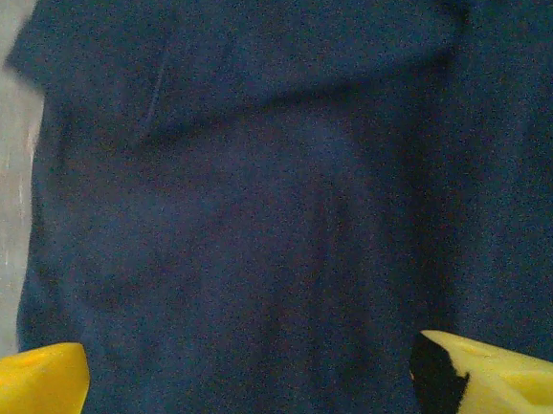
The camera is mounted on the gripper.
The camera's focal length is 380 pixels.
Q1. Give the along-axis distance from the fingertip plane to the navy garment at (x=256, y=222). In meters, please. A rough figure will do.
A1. 0.07

